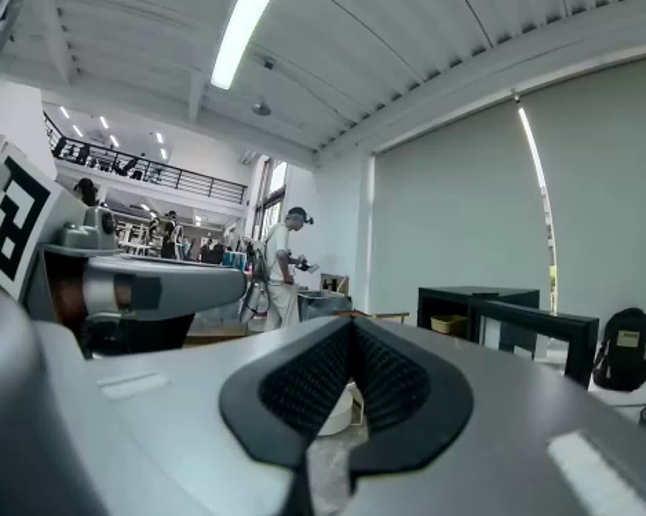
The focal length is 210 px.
[request] Looking at this photo, what's the depth of point (339, 237) (metres)? Tell me briefly.
[reply] Point (339, 237) lies at roughly 2.6 metres from the camera.
[request] need distance point (382, 116) to point (320, 288)
In metres, please. Answer in a sentence.
[reply] The segment joining point (382, 116) and point (320, 288) has a length of 2.2 metres.
[request] Estimate the distance from the camera to point (369, 70). In metres, please. Answer in a sentence.
[reply] In this image, the depth of point (369, 70) is roughly 1.4 metres.
[request] Depth check: which is nearer the camera, point (382, 116) or point (230, 110)? Answer in a sentence.
[reply] Looking at point (382, 116) and point (230, 110), what sits nearer the lens is point (382, 116).
[request] Point (320, 288) — depth (metres)? Tell me briefly.
[reply] The z-distance from the camera to point (320, 288) is 2.7 metres.
[request] Report the depth value at point (380, 136). In metres, please. Answer in a sentence.
[reply] Seen from the camera, point (380, 136) lies at a depth of 2.1 metres.
